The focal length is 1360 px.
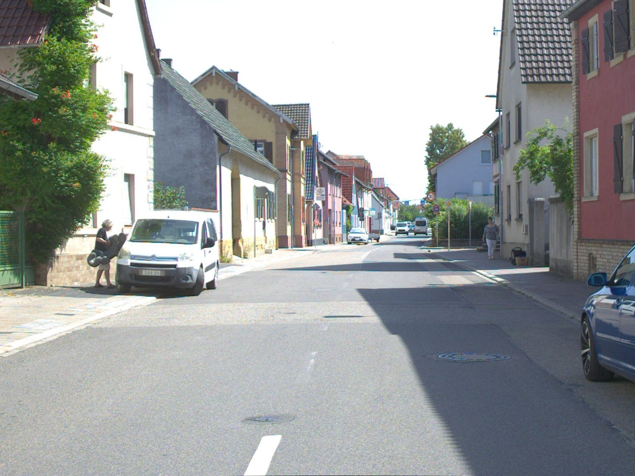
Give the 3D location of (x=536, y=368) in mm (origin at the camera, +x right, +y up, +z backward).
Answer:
(2210, -1306, -13693)

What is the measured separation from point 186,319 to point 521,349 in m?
6.77

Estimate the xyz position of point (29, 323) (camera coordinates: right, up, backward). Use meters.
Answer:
(-4.19, -1.23, -19.85)

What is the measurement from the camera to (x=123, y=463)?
27.9 ft

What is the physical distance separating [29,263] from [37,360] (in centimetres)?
1403

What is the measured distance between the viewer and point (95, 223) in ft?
98.1

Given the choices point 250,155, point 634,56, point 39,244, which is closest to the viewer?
point 634,56

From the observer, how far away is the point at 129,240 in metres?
30.1

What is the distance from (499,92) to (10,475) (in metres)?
47.2

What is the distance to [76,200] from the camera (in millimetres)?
30060

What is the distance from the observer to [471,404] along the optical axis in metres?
11.1

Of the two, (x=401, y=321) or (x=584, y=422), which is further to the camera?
(x=401, y=321)

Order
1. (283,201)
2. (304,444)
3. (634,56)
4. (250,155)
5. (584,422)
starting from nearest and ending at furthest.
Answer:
(304,444) < (584,422) < (634,56) < (250,155) < (283,201)

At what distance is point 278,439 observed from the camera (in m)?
9.20

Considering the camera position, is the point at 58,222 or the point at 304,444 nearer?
the point at 304,444

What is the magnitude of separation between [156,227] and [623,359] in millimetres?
19646

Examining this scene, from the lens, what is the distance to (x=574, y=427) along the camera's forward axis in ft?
32.3

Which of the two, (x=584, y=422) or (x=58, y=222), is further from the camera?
(x=58, y=222)

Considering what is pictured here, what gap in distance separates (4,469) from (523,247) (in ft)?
136

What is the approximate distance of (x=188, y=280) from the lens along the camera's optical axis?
2789 cm

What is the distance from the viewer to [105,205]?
30.9 m

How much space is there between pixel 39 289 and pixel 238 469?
1925cm

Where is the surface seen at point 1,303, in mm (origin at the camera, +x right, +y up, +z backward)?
(-5461, -1121, -23619)
